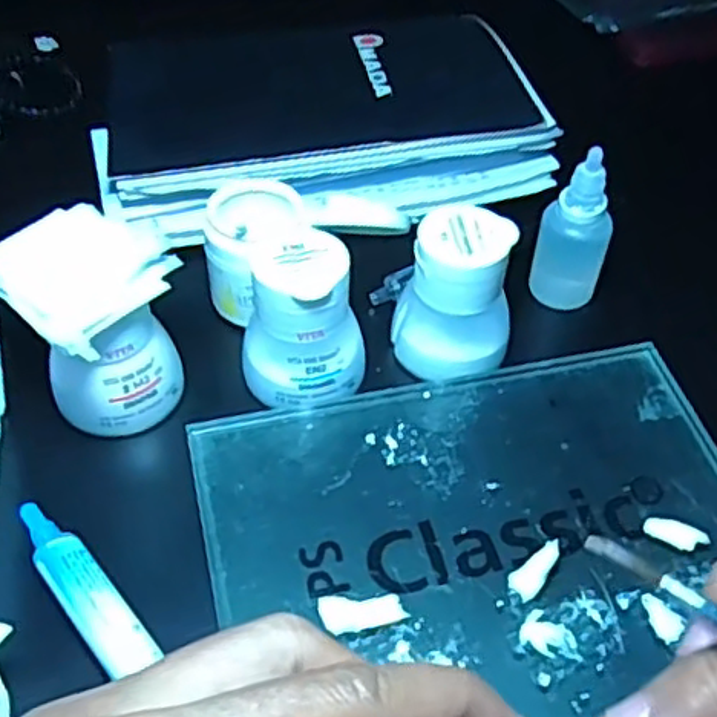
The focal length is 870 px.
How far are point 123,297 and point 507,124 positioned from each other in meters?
0.218

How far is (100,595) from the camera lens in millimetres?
283

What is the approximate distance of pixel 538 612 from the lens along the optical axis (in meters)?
0.288

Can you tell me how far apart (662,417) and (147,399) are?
207mm

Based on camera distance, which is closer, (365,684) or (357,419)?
(365,684)

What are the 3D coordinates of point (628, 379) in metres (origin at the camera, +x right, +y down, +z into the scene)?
(0.115, 0.009, 0.365)

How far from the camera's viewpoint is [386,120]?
1.405 feet

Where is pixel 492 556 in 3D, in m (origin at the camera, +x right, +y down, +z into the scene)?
(0.048, 0.072, 0.310)

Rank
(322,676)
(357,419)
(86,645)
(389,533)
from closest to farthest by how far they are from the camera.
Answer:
(322,676)
(86,645)
(389,533)
(357,419)

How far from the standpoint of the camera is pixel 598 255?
39.0 centimetres

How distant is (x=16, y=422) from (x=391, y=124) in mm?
219

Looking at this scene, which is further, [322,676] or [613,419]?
[613,419]

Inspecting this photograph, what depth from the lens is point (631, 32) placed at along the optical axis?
545 mm

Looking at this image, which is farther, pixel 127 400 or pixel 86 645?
pixel 127 400

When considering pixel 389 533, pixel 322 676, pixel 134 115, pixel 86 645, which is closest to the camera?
pixel 322 676

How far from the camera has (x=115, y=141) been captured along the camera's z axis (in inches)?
16.45

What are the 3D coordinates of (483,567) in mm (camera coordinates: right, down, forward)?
(45, 75, 307)

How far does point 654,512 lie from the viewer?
321 millimetres

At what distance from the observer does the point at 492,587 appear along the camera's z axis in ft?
0.967

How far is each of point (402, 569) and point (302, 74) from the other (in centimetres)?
26.7

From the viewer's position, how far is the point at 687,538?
30.7 cm

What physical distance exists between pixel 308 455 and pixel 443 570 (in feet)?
0.229

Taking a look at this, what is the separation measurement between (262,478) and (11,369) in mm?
118
